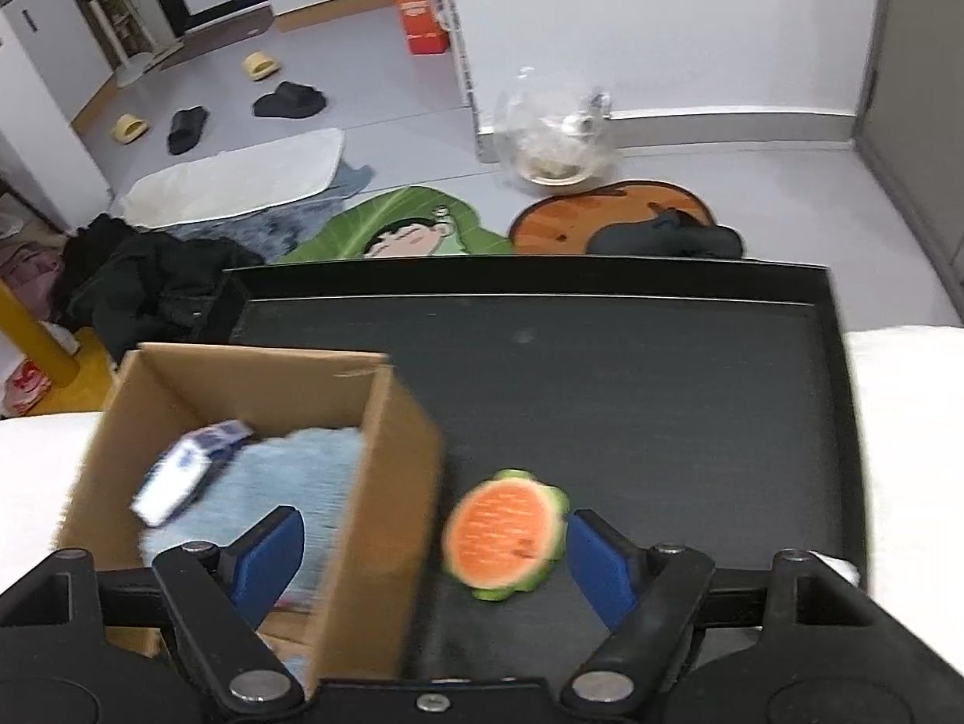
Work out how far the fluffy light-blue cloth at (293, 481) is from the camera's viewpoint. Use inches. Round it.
~10 in
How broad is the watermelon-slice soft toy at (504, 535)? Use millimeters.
~57 mm
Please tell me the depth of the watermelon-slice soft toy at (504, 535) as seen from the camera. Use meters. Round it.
~0.26 m
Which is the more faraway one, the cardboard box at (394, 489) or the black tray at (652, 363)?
the black tray
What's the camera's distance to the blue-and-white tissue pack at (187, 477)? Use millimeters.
~260 mm
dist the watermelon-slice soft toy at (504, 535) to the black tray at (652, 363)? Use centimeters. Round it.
~14 cm
